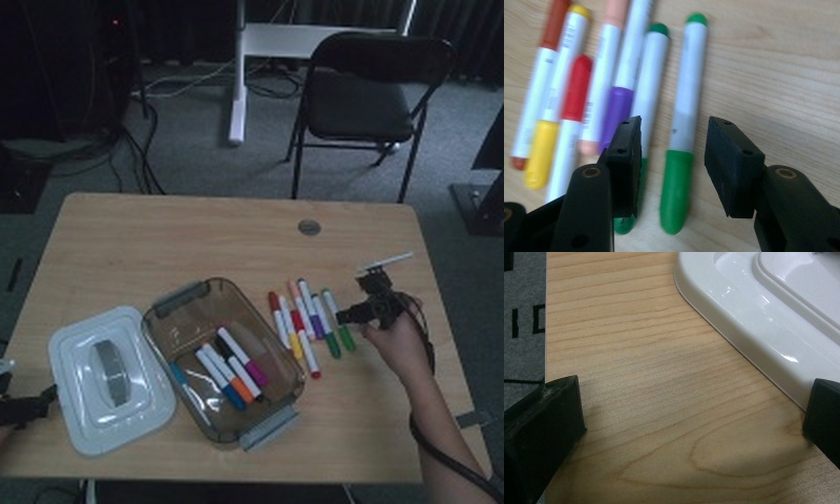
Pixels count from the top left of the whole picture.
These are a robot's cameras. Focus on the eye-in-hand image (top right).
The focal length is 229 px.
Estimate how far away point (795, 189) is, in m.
0.063
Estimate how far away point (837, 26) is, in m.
0.136
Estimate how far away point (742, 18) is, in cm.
15.1
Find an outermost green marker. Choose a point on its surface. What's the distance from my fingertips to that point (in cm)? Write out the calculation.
Where the fingertips would meet: at (669, 138), depth ≈ 11.2 cm
Outermost green marker: at (683, 121), depth ≈ 13.6 cm
Forward = object depth - fingertip depth = 13.6 - 11.2 = 2.4 cm
Right of the fingertips ≈ 1.0 cm
Down from the fingertips ≈ -0.9 cm
Straight-line distance = √(forward² + right² + down²) = √(2.4² + 1.0² + (-0.9)²) = 2.8 cm
